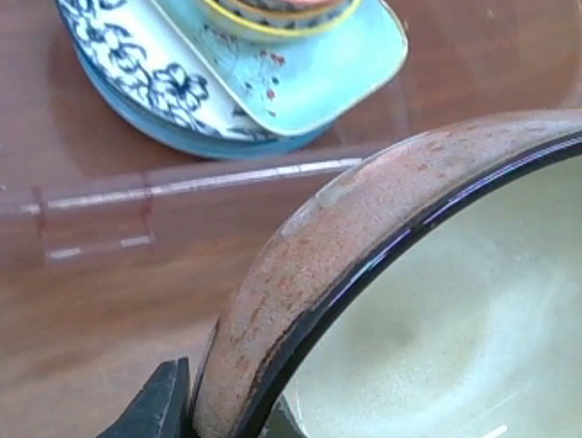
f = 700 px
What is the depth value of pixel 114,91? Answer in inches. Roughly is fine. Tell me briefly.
Roughly 16 inches.
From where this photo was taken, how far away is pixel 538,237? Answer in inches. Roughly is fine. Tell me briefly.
Somewhere near 6 inches.
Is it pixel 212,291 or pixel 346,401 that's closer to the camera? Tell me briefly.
Pixel 346,401 is closer.
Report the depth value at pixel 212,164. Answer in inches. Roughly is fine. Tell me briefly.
11 inches from the camera.
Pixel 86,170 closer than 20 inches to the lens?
yes
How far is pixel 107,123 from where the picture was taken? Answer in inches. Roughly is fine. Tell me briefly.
Maybe 18 inches.
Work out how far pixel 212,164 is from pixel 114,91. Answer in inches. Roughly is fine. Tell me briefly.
Roughly 6 inches in a straight line.
